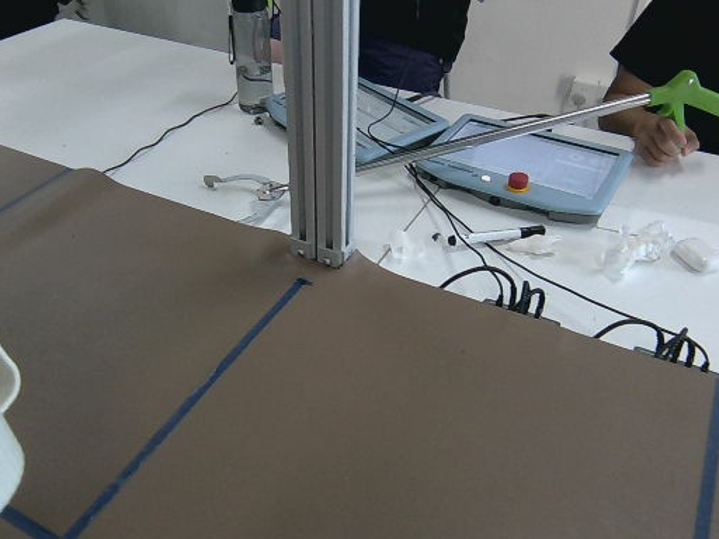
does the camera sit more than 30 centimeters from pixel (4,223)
yes
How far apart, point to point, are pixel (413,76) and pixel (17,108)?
84.8 centimeters
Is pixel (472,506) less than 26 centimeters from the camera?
no
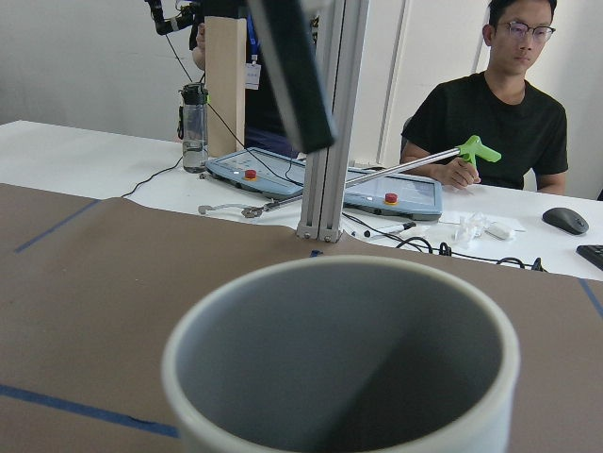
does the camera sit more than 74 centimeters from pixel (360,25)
no
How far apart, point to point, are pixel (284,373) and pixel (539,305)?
55.4 centimeters
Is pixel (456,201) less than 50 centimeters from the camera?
no
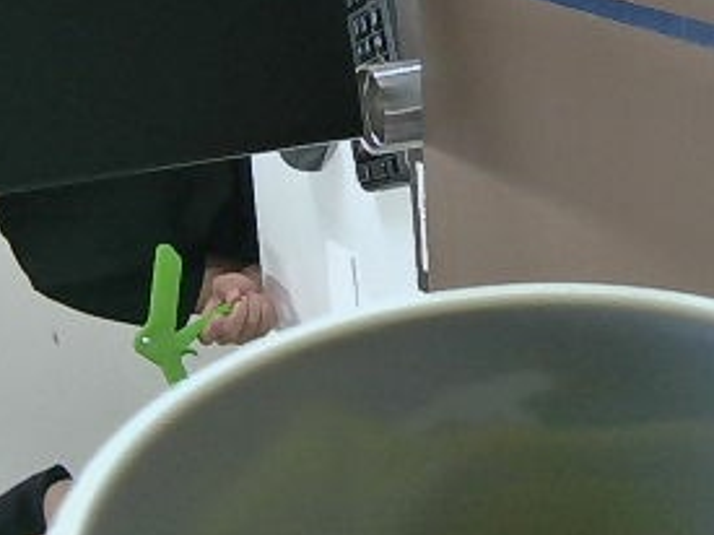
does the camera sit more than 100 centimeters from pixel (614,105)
no
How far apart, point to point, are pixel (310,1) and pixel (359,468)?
60.2 centimeters
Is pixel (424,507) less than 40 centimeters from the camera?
yes
